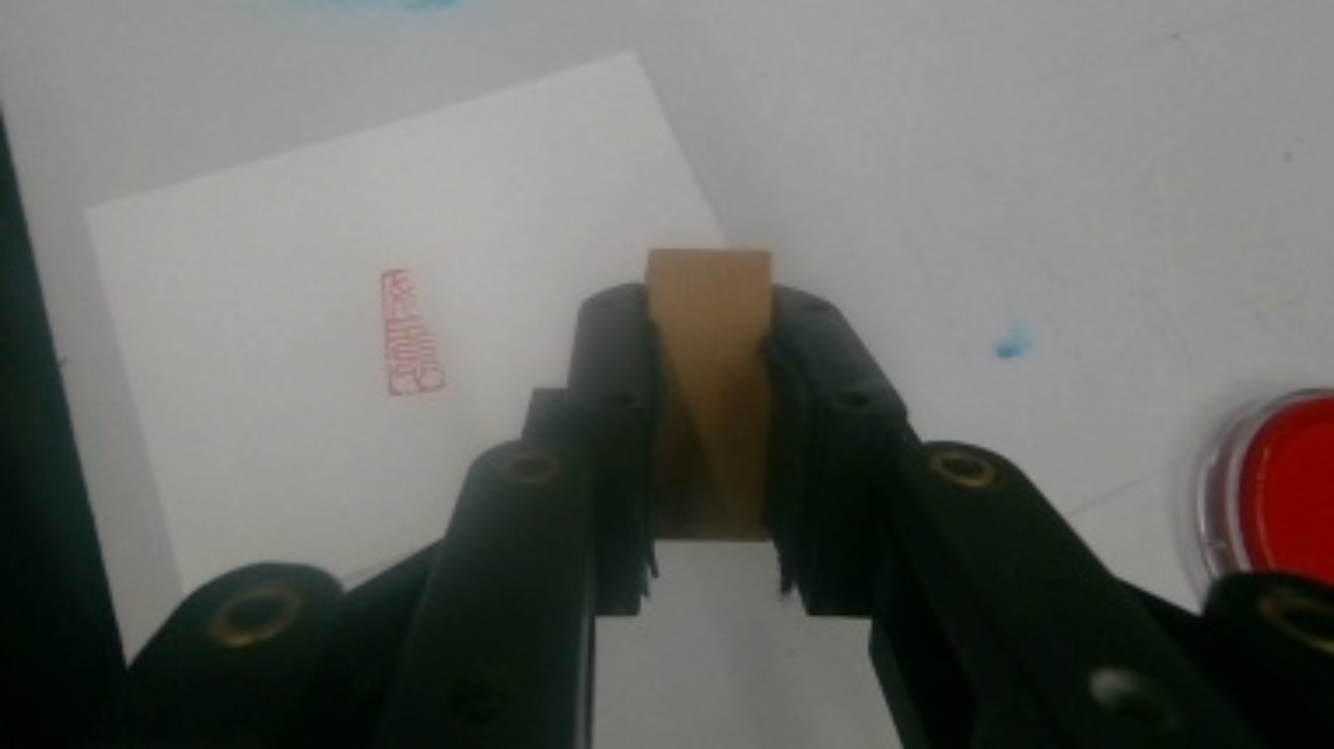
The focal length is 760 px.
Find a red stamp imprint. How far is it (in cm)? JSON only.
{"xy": [411, 330], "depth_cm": 18.7}
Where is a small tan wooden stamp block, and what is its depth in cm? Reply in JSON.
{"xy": [705, 383], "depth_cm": 9.5}
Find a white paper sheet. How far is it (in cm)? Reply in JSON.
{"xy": [299, 418], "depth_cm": 17.7}
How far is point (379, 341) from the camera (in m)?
0.185
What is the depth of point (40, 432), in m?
0.168
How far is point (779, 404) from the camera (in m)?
0.089
